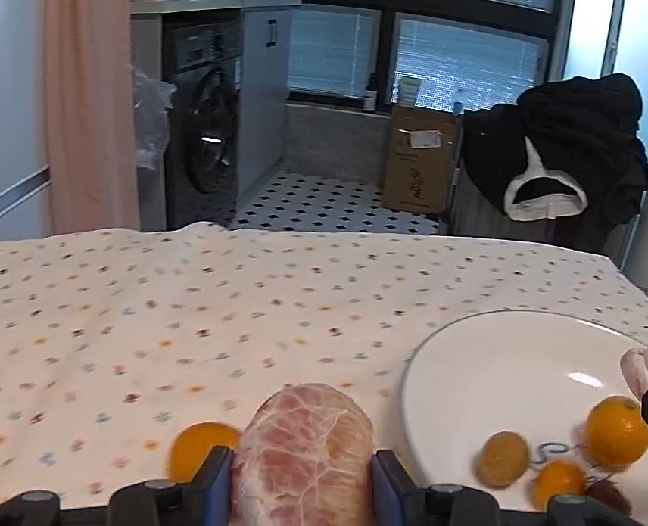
Kindly provide the distance between the point at (309, 374) and the point at (317, 3). Measure in feet. Round it. 9 ft
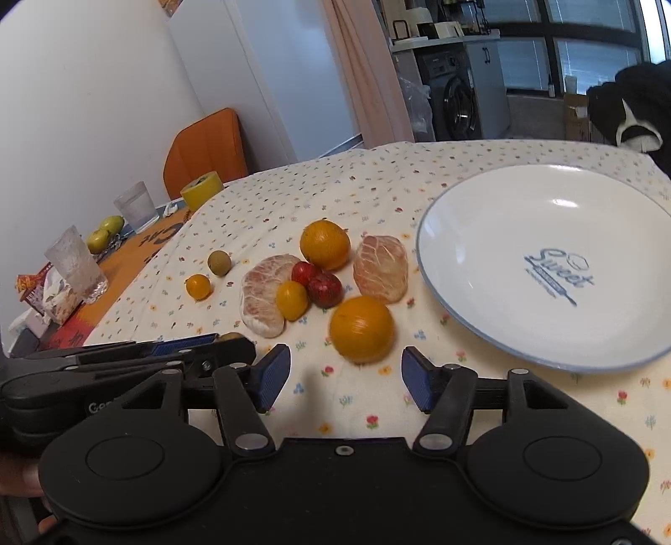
Kindly provide the distance between the point at (196, 129) and the point at (497, 54). Measure in feet. Round it. 7 ft
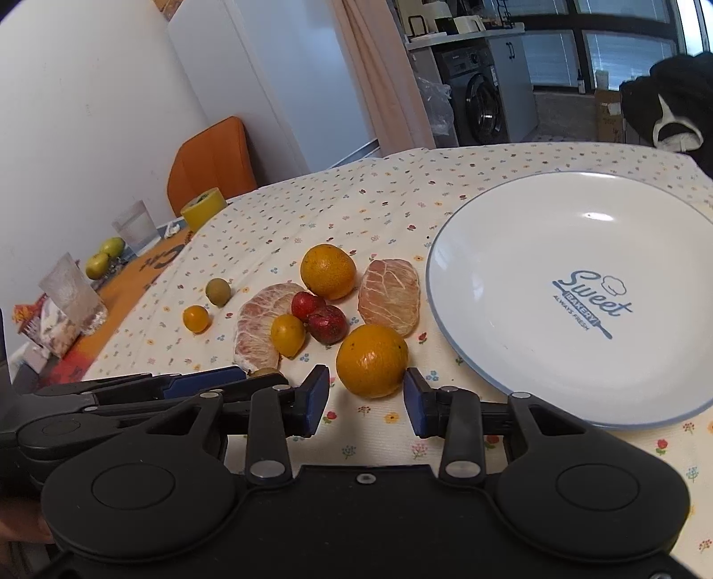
Kindly provide the distance between the point at (166, 168) and the point at (488, 277). Measure in feet. Round it. 4 ft
